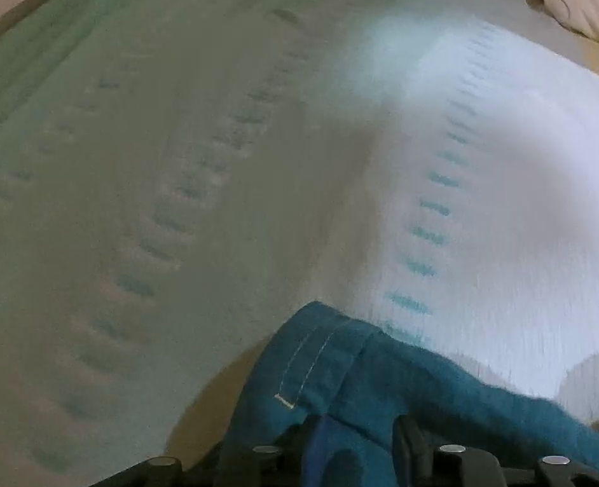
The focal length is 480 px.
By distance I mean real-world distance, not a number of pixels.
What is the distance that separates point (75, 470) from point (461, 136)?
1.134 ft

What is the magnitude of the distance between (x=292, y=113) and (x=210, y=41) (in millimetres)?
125

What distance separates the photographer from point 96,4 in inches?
16.34

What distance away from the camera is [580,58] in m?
0.479

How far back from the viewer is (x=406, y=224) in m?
0.298

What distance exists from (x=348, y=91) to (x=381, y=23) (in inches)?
5.29

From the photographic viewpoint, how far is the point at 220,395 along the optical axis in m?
0.222

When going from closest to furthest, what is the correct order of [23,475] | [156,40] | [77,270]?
[23,475]
[77,270]
[156,40]

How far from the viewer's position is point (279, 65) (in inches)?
15.04

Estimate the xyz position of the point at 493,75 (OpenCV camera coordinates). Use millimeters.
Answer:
(181, -170, 416)

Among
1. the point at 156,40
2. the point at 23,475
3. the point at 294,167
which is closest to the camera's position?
the point at 23,475

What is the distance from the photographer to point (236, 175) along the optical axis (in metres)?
0.308

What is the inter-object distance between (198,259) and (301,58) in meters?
0.216

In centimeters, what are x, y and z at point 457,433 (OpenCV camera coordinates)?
(6.2, 7.4, 16.8)

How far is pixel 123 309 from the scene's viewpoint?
0.248 metres

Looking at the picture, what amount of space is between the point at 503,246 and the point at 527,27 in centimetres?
37.2

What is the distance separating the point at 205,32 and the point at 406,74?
0.185m

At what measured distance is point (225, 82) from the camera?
362 millimetres

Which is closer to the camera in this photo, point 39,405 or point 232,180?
point 39,405

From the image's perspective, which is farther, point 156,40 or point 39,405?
point 156,40

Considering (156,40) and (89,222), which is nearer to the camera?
(89,222)

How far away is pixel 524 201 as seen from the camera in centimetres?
32.3

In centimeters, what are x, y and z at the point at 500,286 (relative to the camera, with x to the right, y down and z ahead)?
(12.6, 2.5, 27.9)
